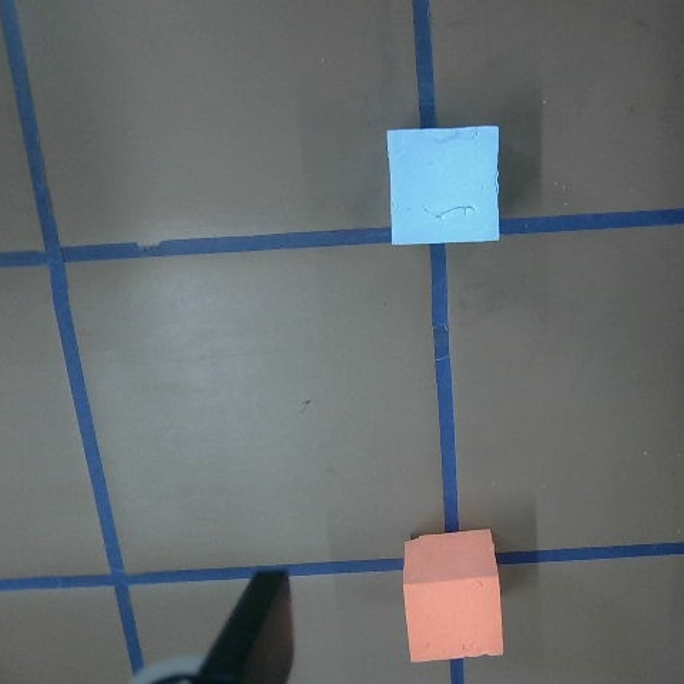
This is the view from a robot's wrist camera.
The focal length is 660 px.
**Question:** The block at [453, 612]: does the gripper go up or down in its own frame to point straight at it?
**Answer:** down

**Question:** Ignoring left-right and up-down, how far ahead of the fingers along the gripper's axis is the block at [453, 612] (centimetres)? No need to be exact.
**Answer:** 25 centimetres

